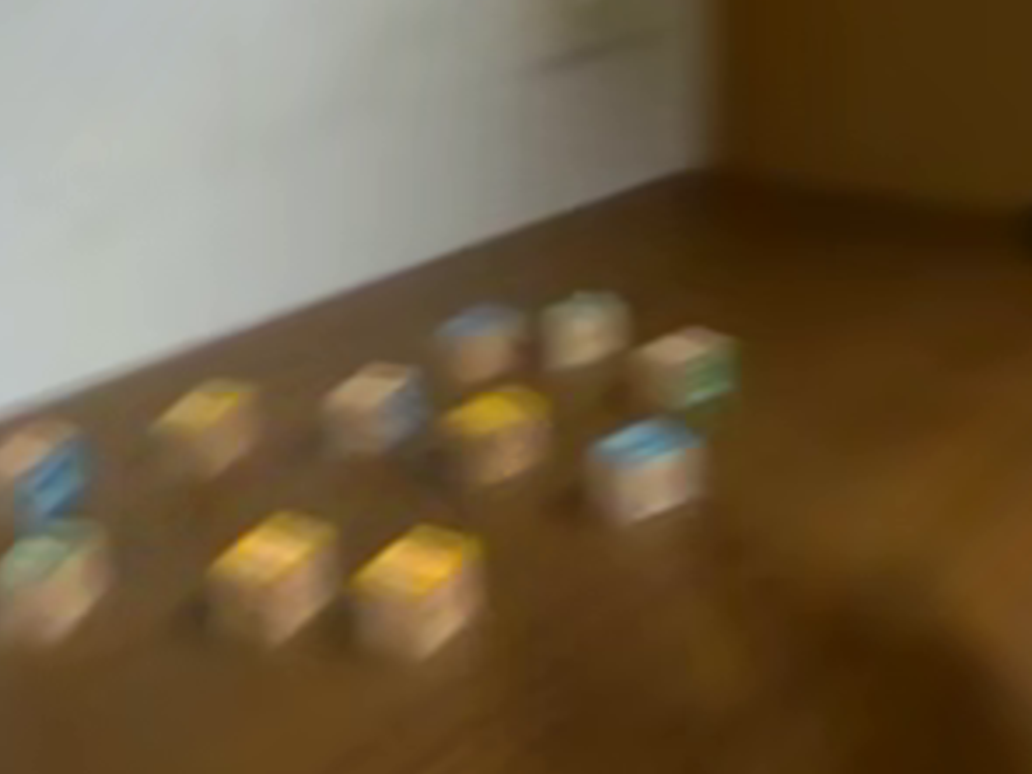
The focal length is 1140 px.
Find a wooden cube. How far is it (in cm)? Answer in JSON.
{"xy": [278, 565], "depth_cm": 45.2}
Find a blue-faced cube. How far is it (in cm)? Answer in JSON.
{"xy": [29, 474], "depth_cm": 54.7}
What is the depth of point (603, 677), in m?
0.427
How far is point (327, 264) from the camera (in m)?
0.846
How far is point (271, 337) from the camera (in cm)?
77.3
